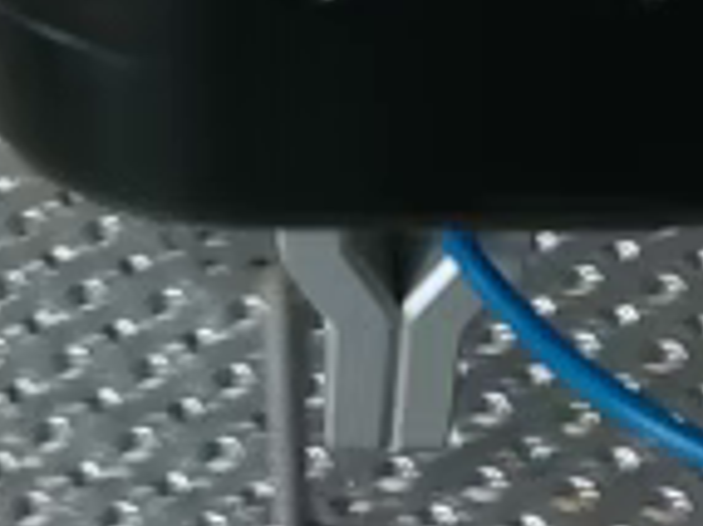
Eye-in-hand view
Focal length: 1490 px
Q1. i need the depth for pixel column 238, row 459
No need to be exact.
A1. That's 34 centimetres.

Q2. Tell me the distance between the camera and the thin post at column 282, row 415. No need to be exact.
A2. Around 27 centimetres.

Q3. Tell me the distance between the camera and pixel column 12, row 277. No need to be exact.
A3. I'd say 37 centimetres.

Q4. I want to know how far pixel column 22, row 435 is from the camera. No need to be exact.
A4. Its depth is about 34 centimetres.

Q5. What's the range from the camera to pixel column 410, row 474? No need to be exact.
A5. 34 centimetres or so.

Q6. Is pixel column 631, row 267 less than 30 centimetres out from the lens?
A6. No

